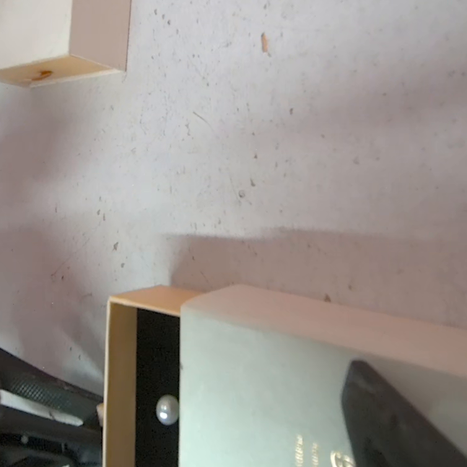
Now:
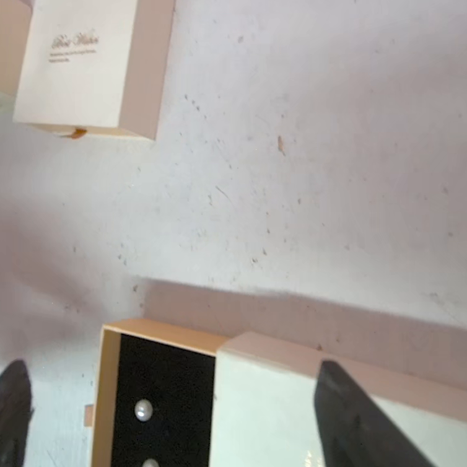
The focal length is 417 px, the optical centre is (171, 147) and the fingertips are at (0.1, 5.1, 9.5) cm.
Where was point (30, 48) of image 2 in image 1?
out of view
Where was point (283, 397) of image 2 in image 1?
[262, 365]
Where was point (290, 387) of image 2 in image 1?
[270, 351]
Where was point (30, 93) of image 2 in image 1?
out of view
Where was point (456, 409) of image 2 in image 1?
out of view
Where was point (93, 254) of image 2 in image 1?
[73, 212]
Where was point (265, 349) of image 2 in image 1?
[247, 304]
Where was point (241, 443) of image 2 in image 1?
[215, 426]
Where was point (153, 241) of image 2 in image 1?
[131, 189]
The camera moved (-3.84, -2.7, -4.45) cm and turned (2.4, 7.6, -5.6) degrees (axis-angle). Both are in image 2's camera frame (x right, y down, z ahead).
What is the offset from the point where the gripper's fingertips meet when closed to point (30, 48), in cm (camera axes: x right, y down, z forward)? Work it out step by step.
In image 1: out of view, so can't triangulate
Depth ≈ 28.4 cm
Right of the camera ≈ -9.6 cm
Down from the camera ≈ -6.3 cm
Offset = (right, down, depth) - fingertips = (-9.6, -6.3, 28.4) - (0.1, 5.1, 9.5) = (-9.7, -11.4, 18.9) cm
If I closed now, would that point be between the fingertips? no
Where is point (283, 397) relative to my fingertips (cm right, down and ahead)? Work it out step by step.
In image 1: (262, 365)
Lens distortion: small
Without the rotation = (262, 365) rotated by (-2.4, -7.6, 5.6) degrees = (184, 389)
Disparity in x = 184 - 283 = -99 px
Pixels from centre = 184 - 171 = 13 px
Depth = (focal length × move right - pixels from centre × move ahead) / disparity = (417 × (-3.84) - 13 × (-4.45)) / (-99) = (-1601.28 - (-57.85)) / (-99) = -1543.43 / (-99) = 15.6 cm
Right of the camera ≈ 4.2 cm
Down from the camera ≈ 8.8 cm
Offset = (right, down, depth) - fingertips = (4.2, 8.8, 15.6) - (0.1, 5.1, 9.5) = (4.1, 3.7, 6.1) cm
If I closed now, would that point be between the fingertips? no
